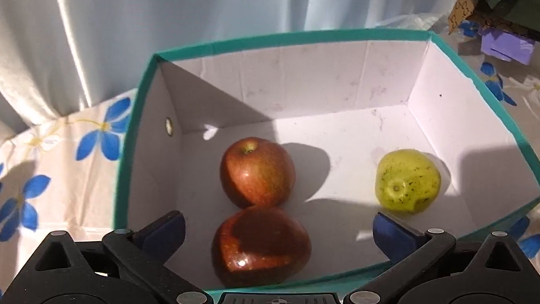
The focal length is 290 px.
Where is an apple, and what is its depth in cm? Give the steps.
Position in the image: (256, 167)
Endpoints: (220, 174), (294, 169)
Span in pixels = √((294 - 220)² + (174 - 169)²) = 74 px
True span ≈ 6.1 cm
Distance = focal length × true span / span in pixels = 290 × 6.1 / 74 = 23.9 cm
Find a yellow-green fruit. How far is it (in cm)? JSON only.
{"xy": [406, 178], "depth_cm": 21.3}
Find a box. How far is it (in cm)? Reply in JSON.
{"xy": [343, 98], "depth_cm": 32.4}
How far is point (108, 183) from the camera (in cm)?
27.7
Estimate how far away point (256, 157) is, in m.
0.229
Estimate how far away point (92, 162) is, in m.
0.295
